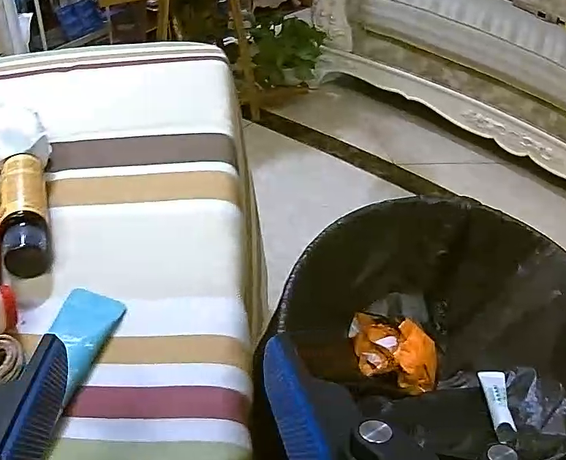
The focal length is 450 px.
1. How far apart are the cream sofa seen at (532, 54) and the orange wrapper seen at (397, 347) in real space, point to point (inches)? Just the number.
48.7
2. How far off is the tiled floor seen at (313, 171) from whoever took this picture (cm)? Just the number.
131.9
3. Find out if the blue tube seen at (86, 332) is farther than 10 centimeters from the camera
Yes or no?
Yes
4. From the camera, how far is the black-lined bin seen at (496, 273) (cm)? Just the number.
35.7
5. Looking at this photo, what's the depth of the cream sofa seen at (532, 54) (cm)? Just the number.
115.5
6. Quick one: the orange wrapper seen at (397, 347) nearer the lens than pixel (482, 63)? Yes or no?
Yes
